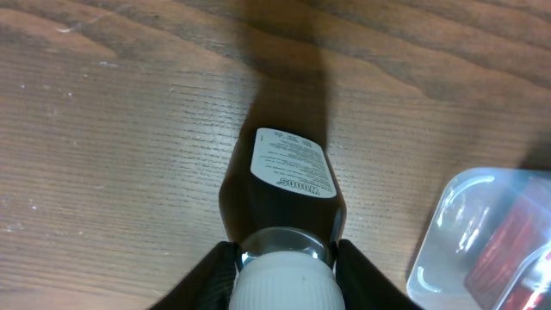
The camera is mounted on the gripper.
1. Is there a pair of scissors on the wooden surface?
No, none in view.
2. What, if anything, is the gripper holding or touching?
The gripper's dark fingers are around the neck of a dark bottle with a white cap.
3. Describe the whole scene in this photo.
A dark bottle with a white cap and a pale printed label is seen from above, with dark gripper fingers at its neck. It is over a brown wooden surface with visible grain. At the right edge is a clear plastic container with something red and dark in it.
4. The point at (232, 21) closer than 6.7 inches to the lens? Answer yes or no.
yes
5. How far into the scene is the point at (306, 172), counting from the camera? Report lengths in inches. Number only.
4.4
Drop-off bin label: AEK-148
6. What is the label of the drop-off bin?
AEK-148
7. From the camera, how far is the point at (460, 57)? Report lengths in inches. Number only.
5.6
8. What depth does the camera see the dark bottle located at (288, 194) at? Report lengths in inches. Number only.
3.9
